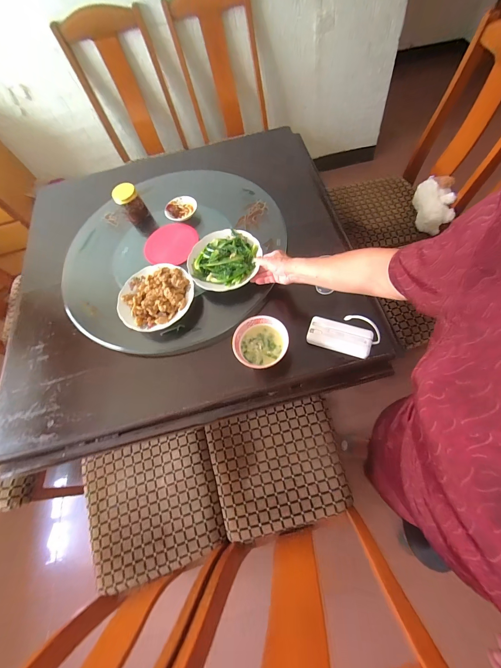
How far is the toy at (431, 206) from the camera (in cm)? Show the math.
Opposite edges: (433, 176), (433, 236)
Physical size ≈ 25.0 cm
Size in pixels = 236 - 176 = 60 px
Focal length ≈ 280 px
Distance = focal length * physical size / size in pixels = 280 * 25.0 / 60 = 116.7 cm
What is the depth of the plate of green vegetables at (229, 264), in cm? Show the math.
Opposite edges: (187, 261), (259, 261)
Physical size ≈ 20.0 cm
Size in pixels = 259 - 187 = 72 px
Distance = focal length * physical size / size in pixels = 280 * 20.0 / 72 = 77.8 cm
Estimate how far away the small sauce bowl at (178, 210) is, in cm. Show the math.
Opposite edges: (164, 208), (197, 208)
Physical size ≈ 10.4 cm
Size in pixels = 197 - 164 = 33 px
Distance = focal length * physical size / size in pixels = 280 * 10.4 / 33 = 88.2 cm
